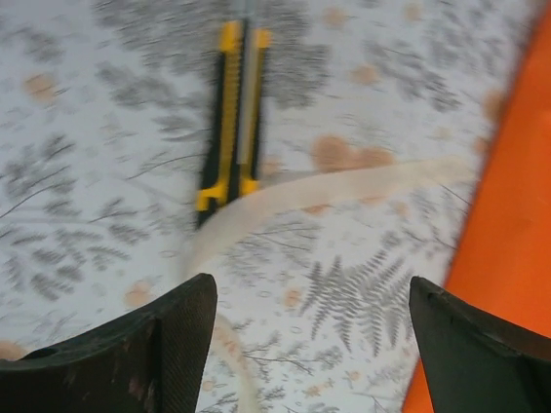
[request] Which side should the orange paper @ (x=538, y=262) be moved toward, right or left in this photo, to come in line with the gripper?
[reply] Left
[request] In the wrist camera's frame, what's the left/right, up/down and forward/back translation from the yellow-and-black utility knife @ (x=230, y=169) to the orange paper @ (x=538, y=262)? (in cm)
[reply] Right by 26.8 cm, then down by 6.9 cm, then forward by 10.0 cm
